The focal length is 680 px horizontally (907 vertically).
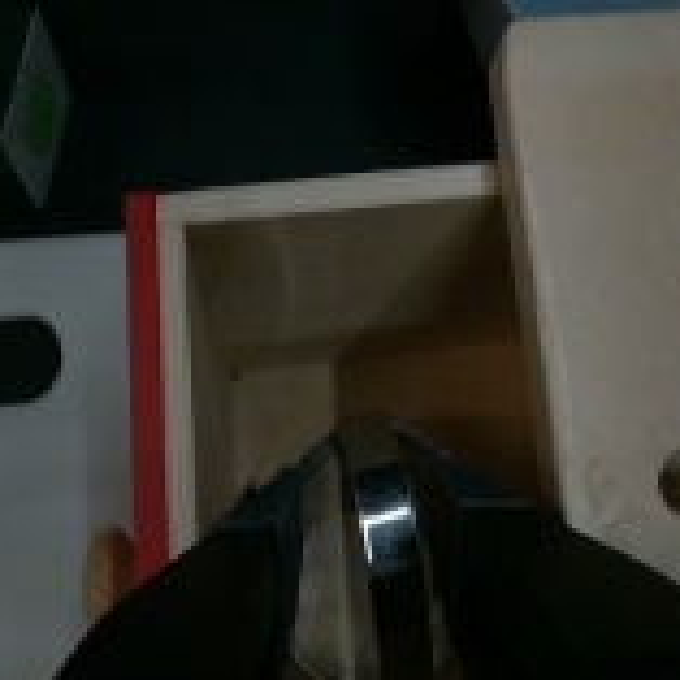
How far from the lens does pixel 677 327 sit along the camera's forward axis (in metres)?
0.095

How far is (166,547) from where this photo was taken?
0.339 ft

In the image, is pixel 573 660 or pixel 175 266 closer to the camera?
pixel 573 660

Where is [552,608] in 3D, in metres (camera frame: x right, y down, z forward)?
(0.027, 0.026, 0.085)

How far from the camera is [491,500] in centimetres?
11.4

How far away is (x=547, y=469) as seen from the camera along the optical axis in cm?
9.3

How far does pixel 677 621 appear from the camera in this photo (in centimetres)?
8.0

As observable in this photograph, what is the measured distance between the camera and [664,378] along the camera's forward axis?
0.093 metres

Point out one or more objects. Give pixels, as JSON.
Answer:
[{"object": "metal cutter", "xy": [378, 578]}]

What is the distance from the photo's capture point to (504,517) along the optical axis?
0.108 meters

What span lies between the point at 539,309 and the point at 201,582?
0.055 m

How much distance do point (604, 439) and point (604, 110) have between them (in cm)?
3.6

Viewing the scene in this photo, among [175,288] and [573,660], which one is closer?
[573,660]

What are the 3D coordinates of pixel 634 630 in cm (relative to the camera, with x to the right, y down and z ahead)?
(3.5, 2.6, 7.9)

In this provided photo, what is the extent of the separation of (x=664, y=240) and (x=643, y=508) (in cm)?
2.9

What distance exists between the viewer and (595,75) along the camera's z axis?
10.1 cm
